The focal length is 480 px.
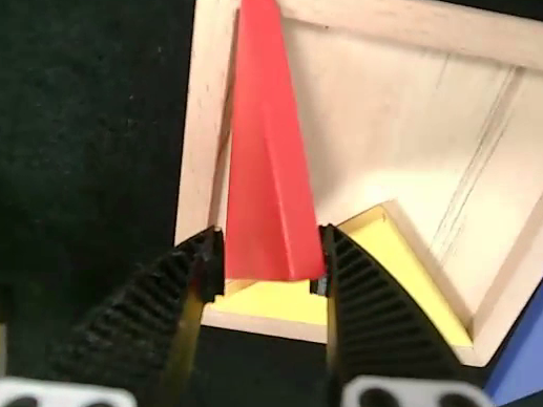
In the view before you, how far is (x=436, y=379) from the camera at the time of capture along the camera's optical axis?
8.4 centimetres

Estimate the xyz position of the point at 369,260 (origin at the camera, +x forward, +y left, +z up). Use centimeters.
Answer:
(11.6, -2.3, -1.4)

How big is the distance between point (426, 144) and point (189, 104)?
7.2 cm

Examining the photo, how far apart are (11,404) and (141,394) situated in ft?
0.065

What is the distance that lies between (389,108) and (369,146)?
0.013 metres

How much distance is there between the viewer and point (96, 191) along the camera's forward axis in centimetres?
15.6

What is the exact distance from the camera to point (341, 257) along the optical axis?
116 millimetres

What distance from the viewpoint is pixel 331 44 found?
0.129 metres

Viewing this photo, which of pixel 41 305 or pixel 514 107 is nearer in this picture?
pixel 514 107

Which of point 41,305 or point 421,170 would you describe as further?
point 41,305

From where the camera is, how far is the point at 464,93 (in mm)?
137

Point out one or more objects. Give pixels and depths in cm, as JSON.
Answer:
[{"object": "wooden tray", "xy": [390, 20], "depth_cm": 12.5}, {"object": "red triangle", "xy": [262, 144], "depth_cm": 11.9}]

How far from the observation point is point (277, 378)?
8.09 inches

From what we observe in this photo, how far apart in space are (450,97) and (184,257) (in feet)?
0.287

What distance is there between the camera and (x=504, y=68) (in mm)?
133

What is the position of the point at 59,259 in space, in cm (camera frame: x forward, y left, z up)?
(17.1, 7.6, -2.0)

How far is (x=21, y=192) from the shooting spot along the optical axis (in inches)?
6.15
